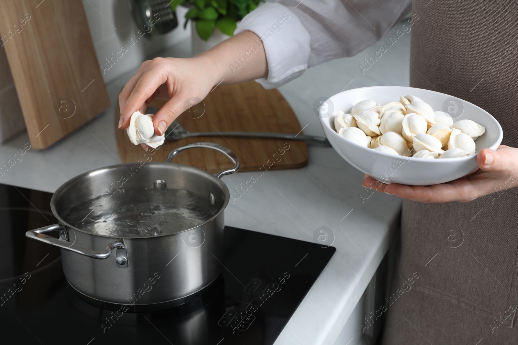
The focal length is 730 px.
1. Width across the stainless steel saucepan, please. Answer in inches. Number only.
7.1
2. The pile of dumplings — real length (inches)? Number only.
6.4
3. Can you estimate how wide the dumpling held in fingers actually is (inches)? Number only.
1.5
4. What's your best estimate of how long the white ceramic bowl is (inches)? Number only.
7.3
